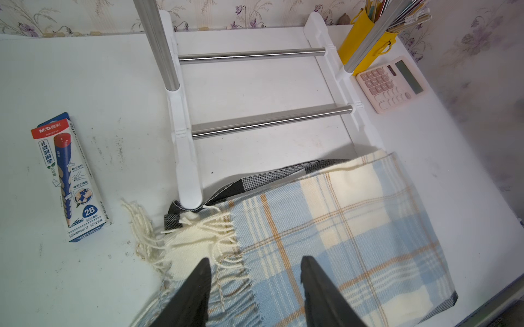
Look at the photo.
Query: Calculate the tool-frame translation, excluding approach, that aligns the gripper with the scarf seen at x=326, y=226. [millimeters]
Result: Right 115 mm, down 147 mm.
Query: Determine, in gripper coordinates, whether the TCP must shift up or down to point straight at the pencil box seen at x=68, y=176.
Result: Down.
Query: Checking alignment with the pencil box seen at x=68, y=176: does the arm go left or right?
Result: Left.
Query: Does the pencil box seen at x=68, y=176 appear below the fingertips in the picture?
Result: No.
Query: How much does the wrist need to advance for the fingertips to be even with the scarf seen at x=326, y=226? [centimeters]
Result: About 17.0 cm.
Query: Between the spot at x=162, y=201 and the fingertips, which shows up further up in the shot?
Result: The spot at x=162, y=201.
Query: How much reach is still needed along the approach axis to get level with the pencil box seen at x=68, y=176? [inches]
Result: About 6.8 in.
